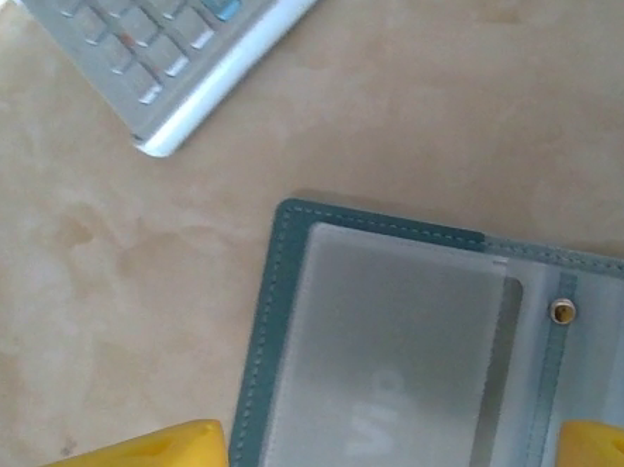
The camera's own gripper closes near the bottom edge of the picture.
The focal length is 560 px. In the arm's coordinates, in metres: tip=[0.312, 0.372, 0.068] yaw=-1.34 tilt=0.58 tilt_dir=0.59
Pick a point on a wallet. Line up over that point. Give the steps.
Wallet: pixel (403, 360)
Going straight down, the gripper lands at: (435, 395)
Error right in the image: about -0.007 m
Error up in the image: about 0.008 m
Image right, in the arm's axes = (cos(yaw), sin(yaw)) = (cos(-1.34), sin(-1.34)) = (0.229, -0.973)
Image up, in the arm's axes = (-sin(yaw), cos(yaw)) = (0.973, 0.229)
Move = error right * image right + error up * image up = -0.007 * (0.229, -0.973) + 0.008 * (0.973, 0.229) = (0.006, 0.009) m
Goal = tip + move = (0.312, 0.372) + (0.006, 0.009) = (0.318, 0.381) m
Distance to move = sqrt(0.006^2 + 0.009^2) = 0.011 m
Lined up before moving (within 0.02 m)? 0.011 < 0.02, so yes
